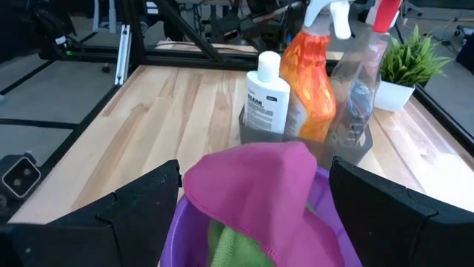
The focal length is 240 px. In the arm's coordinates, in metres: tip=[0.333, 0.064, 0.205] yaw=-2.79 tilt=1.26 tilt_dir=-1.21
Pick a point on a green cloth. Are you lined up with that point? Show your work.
Green cloth: at (233, 248)
Going straight down, the gripper lands at: (253, 245)
Gap right in the image ~ -0.013 m
Gap up in the image ~ 0.009 m
Image right, in the arm's axes = (cos(yaw), sin(yaw)) = (cos(-2.79), sin(-2.79)) = (-0.939, -0.344)
Image up, in the arm's axes = (-sin(yaw), cos(yaw)) = (0.344, -0.939)
Move = gap right * image right + gap up * image up = -0.013 * (-0.939, -0.344) + 0.009 * (0.344, -0.939) = (0.015, -0.004) m
Goal = tip + move = (0.333, 0.064) + (0.015, -0.004) = (0.348, 0.060) m
Distance to move = sqrt(0.015**2 + (-0.004)**2) = 0.016 m
Lined up (within 0.02 m)? 0.016 < 0.02, so yes
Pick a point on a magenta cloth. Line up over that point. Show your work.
Magenta cloth: at (259, 193)
Going straight down, the gripper lands at: (253, 245)
Gap right in the image ~ 0.007 m
Gap up in the image ~ 0.036 m
Image right, in the arm's axes = (cos(yaw), sin(yaw)) = (cos(-2.79), sin(-2.79)) = (-0.939, -0.344)
Image up, in the arm's axes = (-sin(yaw), cos(yaw)) = (0.344, -0.939)
Move = gap right * image right + gap up * image up = 0.007 * (-0.939, -0.344) + 0.036 * (0.344, -0.939) = (0.006, -0.036) m
Goal = tip + move = (0.333, 0.064) + (0.006, -0.036) = (0.339, 0.028) m
Distance to move = sqrt(0.006**2 + (-0.036)**2) = 0.036 m
Lined up before the move (within 0.02 m)? 0.036 >= 0.02, so no
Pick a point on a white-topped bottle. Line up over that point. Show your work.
White-topped bottle: at (266, 100)
Going straight down, the gripper lands at: (253, 245)
Gap right in the image ~ 0.031 m
Gap up in the image ~ 0.212 m
Image right, in the arm's axes = (cos(yaw), sin(yaw)) = (cos(-2.79), sin(-2.79)) = (-0.939, -0.344)
Image up, in the arm's axes = (-sin(yaw), cos(yaw)) = (0.344, -0.939)
Move = gap right * image right + gap up * image up = 0.031 * (-0.939, -0.344) + 0.212 * (0.344, -0.939) = (0.044, -0.210) m
Goal = tip + move = (0.333, 0.064) + (0.044, -0.210) = (0.377, -0.146) m
Distance to move = sqrt(0.044**2 + (-0.210)**2) = 0.215 m
Lined up before the move (within 0.02 m)? 0.215 >= 0.02, so no
